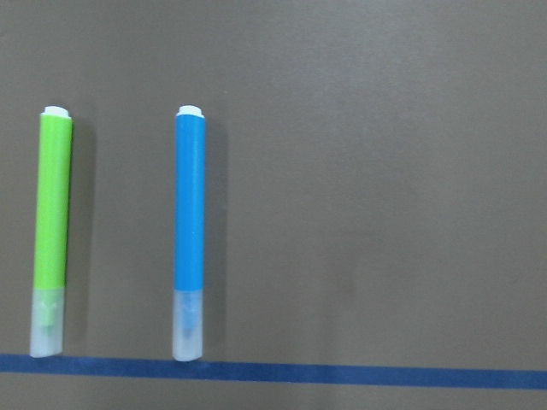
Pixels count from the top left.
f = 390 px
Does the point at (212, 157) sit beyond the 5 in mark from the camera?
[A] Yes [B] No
A
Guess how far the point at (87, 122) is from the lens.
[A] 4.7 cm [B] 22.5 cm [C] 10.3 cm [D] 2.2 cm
B
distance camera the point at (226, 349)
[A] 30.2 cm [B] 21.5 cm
B
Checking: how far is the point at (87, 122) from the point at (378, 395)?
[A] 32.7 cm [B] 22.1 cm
B
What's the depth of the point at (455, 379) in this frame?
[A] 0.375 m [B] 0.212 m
B
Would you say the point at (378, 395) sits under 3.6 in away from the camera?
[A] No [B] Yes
A
